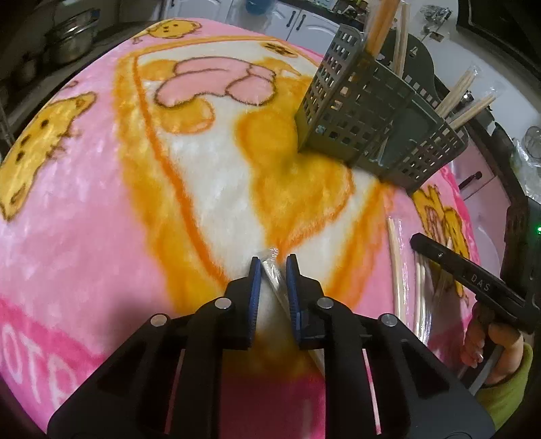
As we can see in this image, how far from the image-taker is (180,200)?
0.408ft

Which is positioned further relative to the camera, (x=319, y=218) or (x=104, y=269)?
(x=319, y=218)

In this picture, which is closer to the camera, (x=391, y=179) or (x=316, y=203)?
(x=316, y=203)

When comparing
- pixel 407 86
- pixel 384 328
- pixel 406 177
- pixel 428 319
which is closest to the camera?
pixel 384 328

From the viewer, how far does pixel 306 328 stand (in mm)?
66

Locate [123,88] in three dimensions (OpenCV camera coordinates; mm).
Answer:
(-162, -140, 154)

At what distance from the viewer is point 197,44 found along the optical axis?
10.19 inches

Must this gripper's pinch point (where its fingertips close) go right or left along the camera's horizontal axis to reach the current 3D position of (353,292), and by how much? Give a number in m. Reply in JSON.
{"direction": "right", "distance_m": 0.060}

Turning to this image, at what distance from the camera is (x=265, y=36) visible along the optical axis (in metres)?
0.398

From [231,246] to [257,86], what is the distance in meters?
0.206

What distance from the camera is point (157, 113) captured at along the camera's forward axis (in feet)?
0.499

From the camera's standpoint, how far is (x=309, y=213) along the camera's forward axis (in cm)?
15.5

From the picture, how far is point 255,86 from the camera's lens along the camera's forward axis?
0.731 ft

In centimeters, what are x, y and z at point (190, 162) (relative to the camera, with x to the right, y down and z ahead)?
(-5.8, -3.8, 14.0)

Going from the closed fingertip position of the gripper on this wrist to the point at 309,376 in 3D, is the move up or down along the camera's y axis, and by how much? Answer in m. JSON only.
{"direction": "down", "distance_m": 0.063}

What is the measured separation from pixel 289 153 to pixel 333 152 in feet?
0.156

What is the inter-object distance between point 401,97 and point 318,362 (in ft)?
0.673

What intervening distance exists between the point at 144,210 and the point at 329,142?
0.537 feet

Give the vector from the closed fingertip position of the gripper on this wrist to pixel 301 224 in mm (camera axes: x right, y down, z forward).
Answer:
(22, -28, 17)

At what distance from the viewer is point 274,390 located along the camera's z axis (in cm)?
8.7

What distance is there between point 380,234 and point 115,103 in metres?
0.287

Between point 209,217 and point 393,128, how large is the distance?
0.586 feet

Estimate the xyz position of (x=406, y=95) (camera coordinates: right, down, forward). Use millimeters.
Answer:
(113, -99, 124)

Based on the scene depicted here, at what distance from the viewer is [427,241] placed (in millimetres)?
167

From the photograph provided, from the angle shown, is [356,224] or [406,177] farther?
[406,177]

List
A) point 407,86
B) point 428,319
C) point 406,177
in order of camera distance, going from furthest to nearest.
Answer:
point 406,177 → point 428,319 → point 407,86

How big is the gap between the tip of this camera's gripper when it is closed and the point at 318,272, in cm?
3.2
